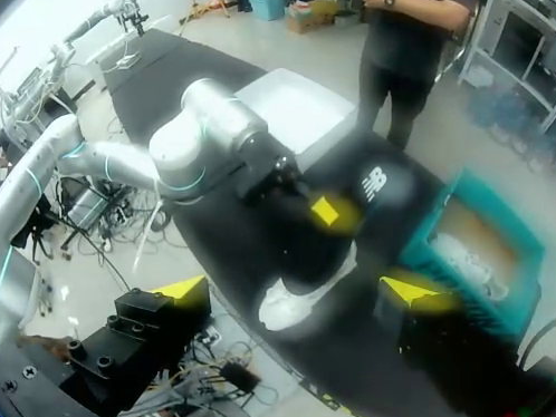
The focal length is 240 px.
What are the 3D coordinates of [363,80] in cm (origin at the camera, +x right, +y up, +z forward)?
(42.6, 64.9, 101.4)

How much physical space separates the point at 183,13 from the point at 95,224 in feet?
14.677

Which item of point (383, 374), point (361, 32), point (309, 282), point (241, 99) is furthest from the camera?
point (361, 32)

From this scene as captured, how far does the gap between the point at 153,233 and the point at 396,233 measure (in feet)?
5.204

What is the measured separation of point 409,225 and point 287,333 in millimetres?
445

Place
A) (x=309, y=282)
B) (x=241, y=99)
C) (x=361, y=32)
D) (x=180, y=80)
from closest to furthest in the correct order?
(x=309, y=282)
(x=241, y=99)
(x=180, y=80)
(x=361, y=32)

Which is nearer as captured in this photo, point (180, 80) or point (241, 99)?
point (241, 99)

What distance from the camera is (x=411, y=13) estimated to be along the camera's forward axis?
1.621ft

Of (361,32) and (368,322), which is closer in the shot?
(368,322)

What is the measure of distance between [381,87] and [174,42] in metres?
1.520

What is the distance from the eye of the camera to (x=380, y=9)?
589 millimetres

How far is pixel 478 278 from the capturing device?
1.320 feet

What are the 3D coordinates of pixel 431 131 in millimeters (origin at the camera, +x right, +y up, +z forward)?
(1324, 663, 1647)

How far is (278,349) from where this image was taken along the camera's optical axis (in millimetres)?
519

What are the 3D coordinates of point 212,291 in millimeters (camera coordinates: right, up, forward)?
(-375, -472, 1248)

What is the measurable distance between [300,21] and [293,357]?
3379 millimetres

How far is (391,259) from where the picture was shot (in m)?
0.571

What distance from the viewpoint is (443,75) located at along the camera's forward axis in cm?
193.8

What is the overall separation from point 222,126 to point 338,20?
3.362 m

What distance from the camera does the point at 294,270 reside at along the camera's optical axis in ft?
1.164

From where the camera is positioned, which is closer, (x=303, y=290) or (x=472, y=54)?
(x=303, y=290)

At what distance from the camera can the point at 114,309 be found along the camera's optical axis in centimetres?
135.4

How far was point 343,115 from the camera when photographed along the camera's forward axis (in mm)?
670
